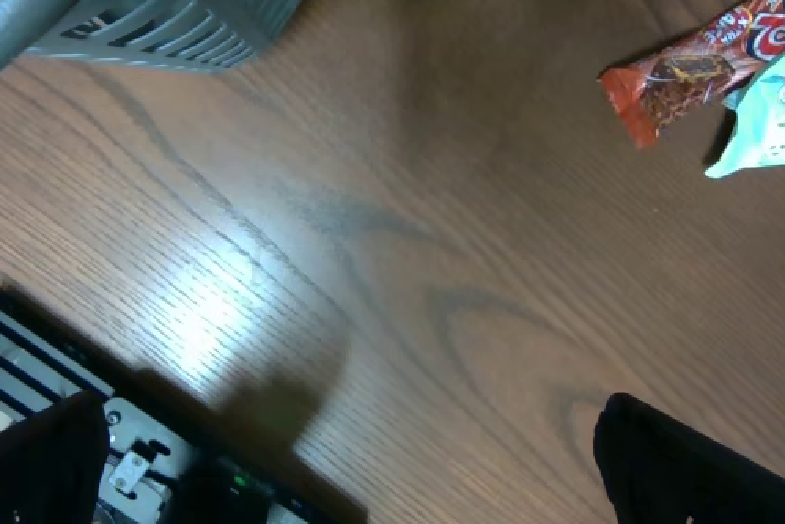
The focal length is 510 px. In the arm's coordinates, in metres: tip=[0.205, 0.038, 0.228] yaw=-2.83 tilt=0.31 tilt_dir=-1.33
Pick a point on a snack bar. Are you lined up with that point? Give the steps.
Snack bar: pixel (724, 52)
Going straight down, the gripper lands at: (341, 240)
Gap right in the image ≈ 0.227 m
Gap up in the image ≈ 0.118 m
Image right, in the arm's axes = (cos(yaw), sin(yaw)) = (cos(-2.83), sin(-2.83)) = (-0.952, -0.307)
Image up, in the arm's axes = (-sin(yaw), cos(yaw)) = (0.307, -0.952)
Move = gap right × image right + gap up × image up = 0.227 × (-0.952, -0.307) + 0.118 × (0.307, -0.952) = (-0.180, -0.182) m
New position = tip + move = (0.205, 0.038) + (-0.180, -0.182) = (0.025, -0.144) m
Distance to move = √((-0.180)² + (-0.182)²) = 0.256 m
Lined up (within 0.02 m)? 0.256 ≥ 0.02, so no
